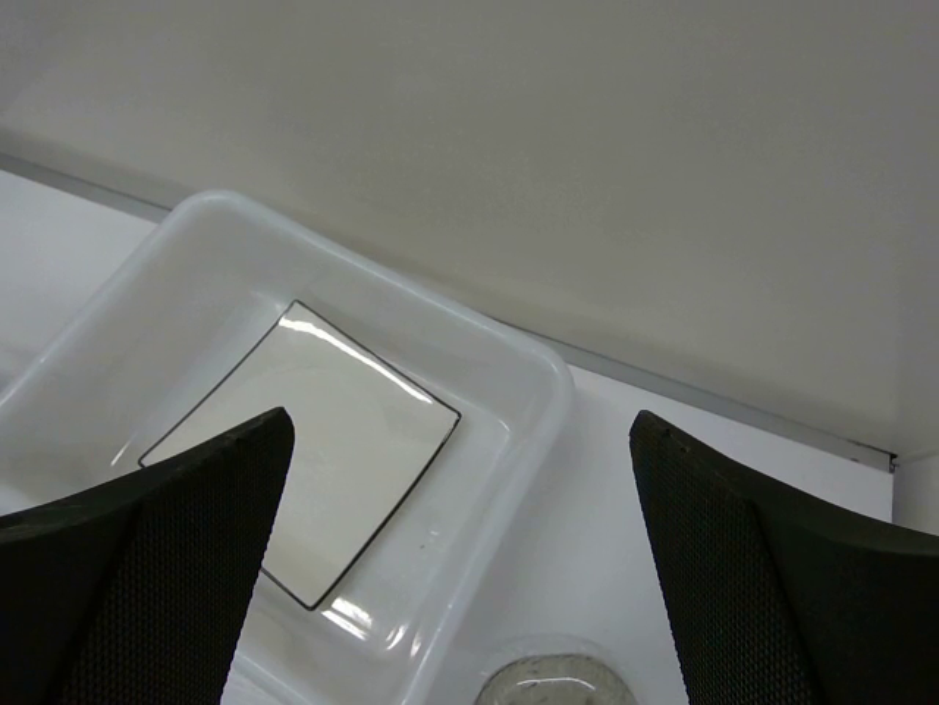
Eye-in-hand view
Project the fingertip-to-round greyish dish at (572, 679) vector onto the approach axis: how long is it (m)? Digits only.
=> 0.018
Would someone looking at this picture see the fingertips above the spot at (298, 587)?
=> yes
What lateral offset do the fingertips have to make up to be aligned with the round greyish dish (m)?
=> 0.083 right
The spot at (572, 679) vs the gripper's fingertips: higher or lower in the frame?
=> lower
